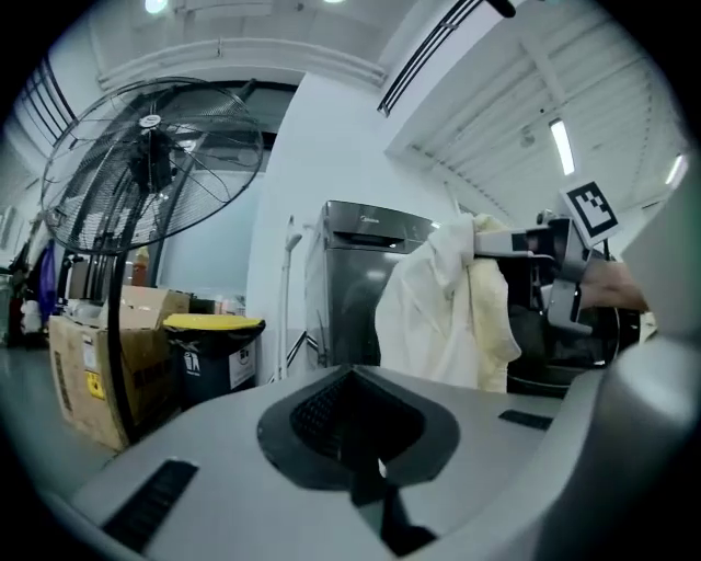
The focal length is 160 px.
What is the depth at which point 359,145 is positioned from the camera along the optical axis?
1.55 meters

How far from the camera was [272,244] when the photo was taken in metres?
1.03

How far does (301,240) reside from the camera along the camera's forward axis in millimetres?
1114

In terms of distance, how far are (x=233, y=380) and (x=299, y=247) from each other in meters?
0.87

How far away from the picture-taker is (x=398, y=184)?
163.7 cm

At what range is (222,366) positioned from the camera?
54.0 centimetres

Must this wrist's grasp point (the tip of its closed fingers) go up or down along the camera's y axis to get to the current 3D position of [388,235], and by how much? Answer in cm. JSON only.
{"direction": "up", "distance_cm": 17.5}

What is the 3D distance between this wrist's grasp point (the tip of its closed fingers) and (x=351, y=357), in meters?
0.24

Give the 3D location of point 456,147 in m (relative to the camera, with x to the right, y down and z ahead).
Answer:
(1.510, -1.913, 1.695)

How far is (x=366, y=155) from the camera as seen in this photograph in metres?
1.55

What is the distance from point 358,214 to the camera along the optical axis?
0.39m

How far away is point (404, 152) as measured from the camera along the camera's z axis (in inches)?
70.51

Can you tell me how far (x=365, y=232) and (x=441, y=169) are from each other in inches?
106.46

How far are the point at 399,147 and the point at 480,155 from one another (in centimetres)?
138.7

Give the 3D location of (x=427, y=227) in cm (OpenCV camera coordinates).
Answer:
(23.9, -16.9, 46.1)

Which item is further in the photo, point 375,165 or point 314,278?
point 375,165

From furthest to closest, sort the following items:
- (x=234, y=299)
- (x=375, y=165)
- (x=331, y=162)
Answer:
(x=375, y=165), (x=331, y=162), (x=234, y=299)

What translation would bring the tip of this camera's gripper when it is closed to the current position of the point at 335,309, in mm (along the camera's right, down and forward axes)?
(-34, 0, 220)

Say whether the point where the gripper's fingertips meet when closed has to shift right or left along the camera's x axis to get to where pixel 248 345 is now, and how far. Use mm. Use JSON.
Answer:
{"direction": "left", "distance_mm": 511}

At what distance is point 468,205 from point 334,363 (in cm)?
343.5

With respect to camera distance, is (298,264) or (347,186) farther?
(347,186)

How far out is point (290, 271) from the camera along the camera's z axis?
1045 mm

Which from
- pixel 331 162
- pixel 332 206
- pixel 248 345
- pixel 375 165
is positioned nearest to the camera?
pixel 332 206

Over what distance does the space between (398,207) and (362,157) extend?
2.247 ft

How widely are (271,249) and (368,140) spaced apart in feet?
5.84

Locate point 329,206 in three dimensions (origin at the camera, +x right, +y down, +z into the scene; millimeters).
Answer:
(-47, -185, 378)
